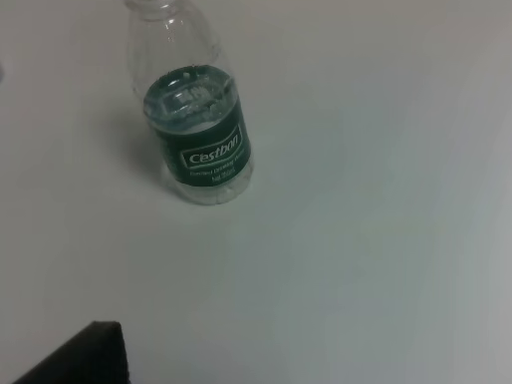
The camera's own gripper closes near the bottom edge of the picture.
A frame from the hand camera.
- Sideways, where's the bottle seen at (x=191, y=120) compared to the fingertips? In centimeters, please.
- From here, 7.3 cm to the left.
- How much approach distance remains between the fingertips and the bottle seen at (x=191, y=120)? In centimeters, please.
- Roughly 23.2 cm ahead of the tips.
